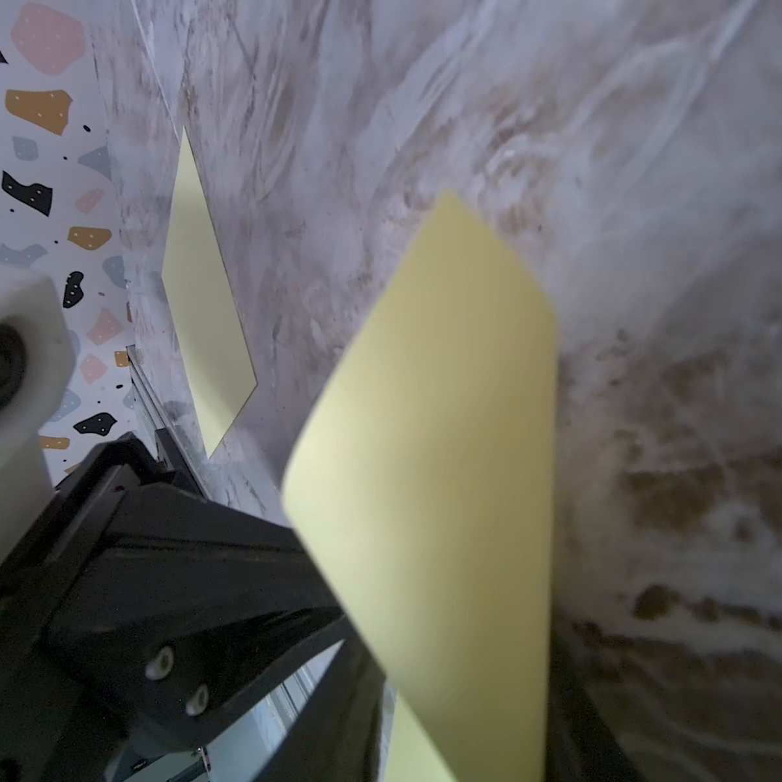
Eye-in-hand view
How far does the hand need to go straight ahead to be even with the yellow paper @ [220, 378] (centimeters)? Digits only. 18
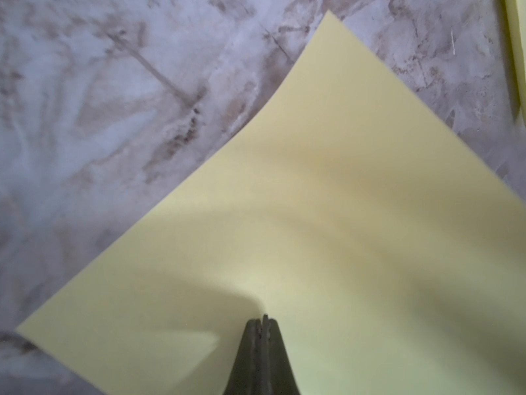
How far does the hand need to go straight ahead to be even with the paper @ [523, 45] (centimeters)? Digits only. 17
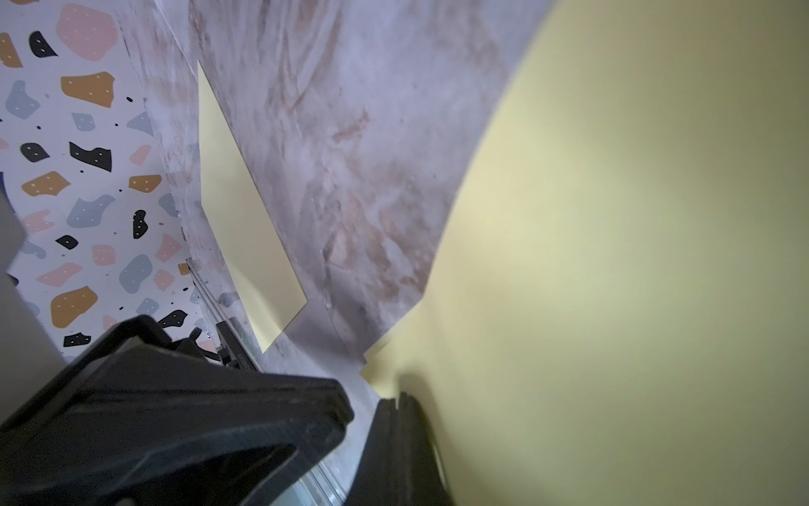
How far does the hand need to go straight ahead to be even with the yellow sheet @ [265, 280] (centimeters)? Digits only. 9
